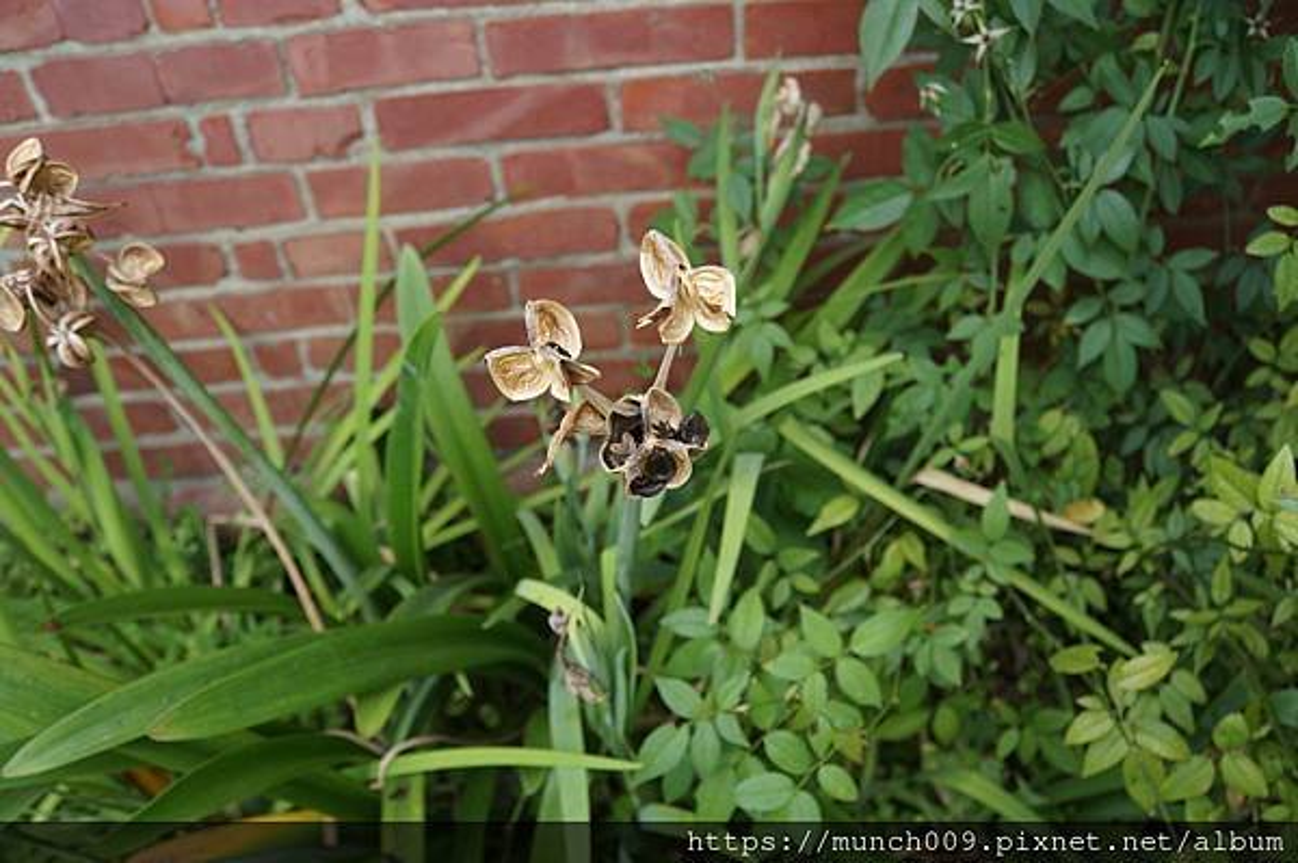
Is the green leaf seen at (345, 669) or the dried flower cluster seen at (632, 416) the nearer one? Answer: the dried flower cluster
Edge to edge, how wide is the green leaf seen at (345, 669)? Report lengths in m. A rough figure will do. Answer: 0.04 m
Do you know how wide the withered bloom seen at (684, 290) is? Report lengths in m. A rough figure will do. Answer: 0.06 m
